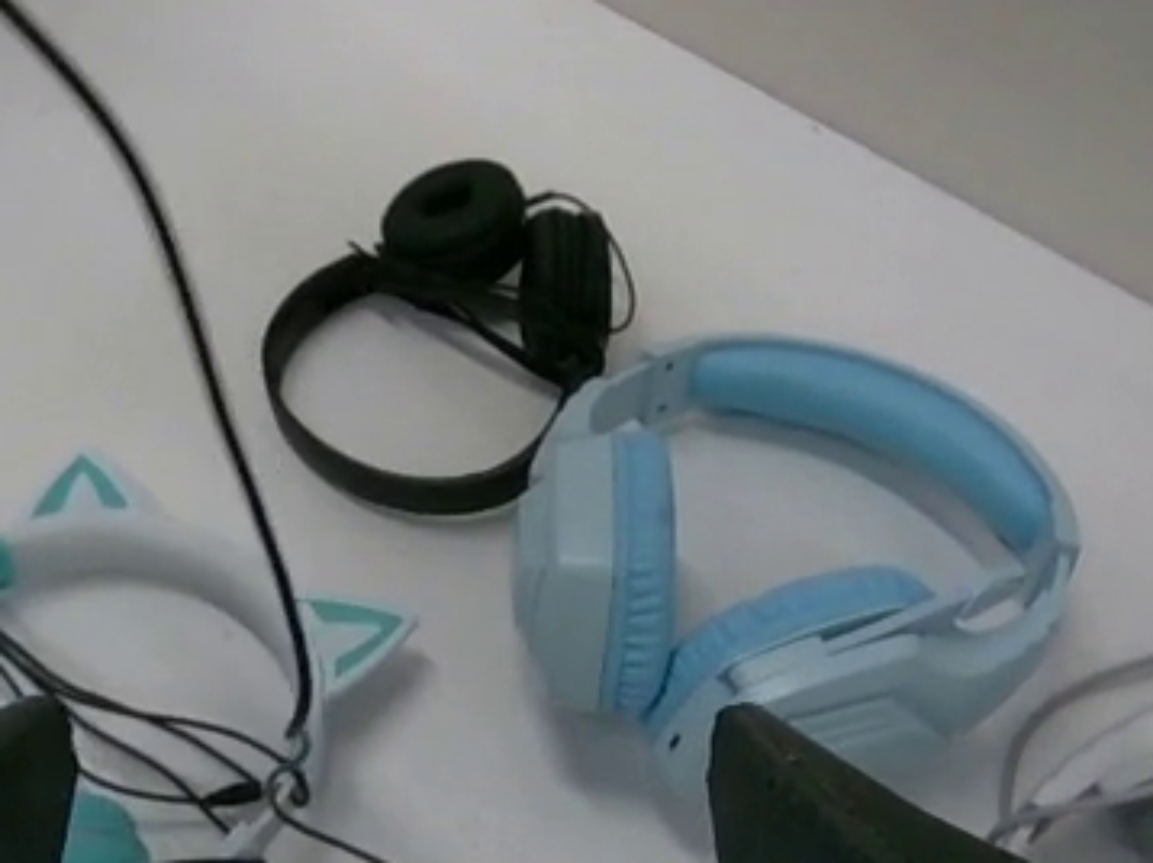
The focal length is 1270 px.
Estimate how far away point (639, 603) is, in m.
0.416
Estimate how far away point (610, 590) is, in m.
0.417
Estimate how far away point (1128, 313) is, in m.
0.602
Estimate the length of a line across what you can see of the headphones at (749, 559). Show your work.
True span ~ 21.4 cm
Edges: (512, 594), (1073, 513)
Span in pixels = sqrt((1073 - 512)**2 + (594 - 513)**2) = 567 px
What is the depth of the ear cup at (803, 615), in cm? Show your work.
True span ~ 8.6 cm
Edges: (668, 677), (903, 570)
Span in pixels = sqrt((903 - 668)**2 + (677 - 570)**2) = 258 px
Depth = focal length * true span / span in pixels = 1270 * 8.6 / 258 = 42.3 cm
